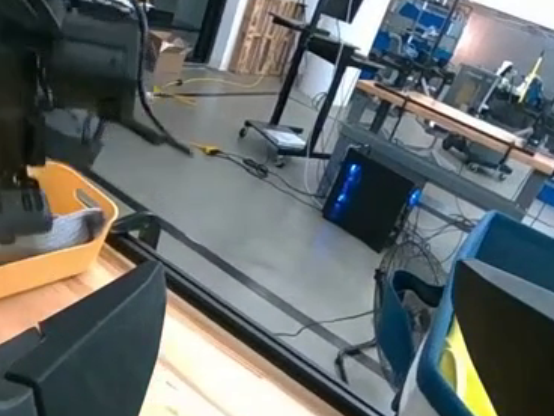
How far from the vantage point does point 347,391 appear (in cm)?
53.8

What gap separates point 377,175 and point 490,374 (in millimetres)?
3031

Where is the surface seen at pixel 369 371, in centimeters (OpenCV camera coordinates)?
(37.1, 65.4, 197.5)

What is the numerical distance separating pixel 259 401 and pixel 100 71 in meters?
0.35

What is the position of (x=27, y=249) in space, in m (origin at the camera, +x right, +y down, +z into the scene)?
(-0.254, 0.042, 0.494)

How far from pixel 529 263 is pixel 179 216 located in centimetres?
221.1

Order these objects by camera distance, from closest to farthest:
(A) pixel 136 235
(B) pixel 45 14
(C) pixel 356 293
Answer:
(B) pixel 45 14, (A) pixel 136 235, (C) pixel 356 293

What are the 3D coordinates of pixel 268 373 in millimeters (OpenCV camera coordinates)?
(-9, 179, 536)

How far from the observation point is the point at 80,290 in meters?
0.54

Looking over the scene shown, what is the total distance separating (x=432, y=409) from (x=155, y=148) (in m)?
3.13

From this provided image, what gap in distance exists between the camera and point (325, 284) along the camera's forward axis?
2454 millimetres

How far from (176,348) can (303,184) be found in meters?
3.06

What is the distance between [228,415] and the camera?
466 mm

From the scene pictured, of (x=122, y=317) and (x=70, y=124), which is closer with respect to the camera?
(x=122, y=317)

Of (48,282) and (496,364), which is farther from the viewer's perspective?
(48,282)

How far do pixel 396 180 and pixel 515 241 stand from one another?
2.66m

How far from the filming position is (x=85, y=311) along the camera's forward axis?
3.11 inches

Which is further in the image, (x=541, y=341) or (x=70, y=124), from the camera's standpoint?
(x=70, y=124)

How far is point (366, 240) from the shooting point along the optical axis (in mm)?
3140

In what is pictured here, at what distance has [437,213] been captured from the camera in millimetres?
3436

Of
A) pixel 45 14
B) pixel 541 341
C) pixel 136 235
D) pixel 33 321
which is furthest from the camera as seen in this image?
pixel 136 235

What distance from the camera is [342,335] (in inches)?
83.59

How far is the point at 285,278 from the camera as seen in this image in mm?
2357
